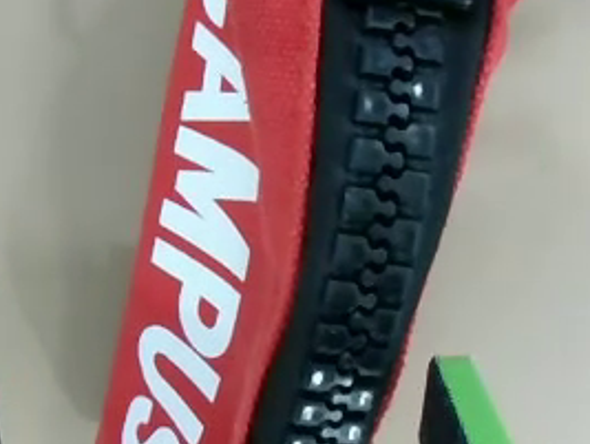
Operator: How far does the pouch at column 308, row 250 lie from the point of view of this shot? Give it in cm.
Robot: 13.9
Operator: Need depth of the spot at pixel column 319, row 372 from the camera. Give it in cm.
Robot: 14.3
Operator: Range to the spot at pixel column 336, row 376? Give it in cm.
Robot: 14.3
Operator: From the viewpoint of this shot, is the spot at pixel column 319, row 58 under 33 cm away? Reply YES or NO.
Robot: YES
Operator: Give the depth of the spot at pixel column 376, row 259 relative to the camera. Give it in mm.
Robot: 137
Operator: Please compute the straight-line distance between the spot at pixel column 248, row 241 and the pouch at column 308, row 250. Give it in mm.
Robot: 53
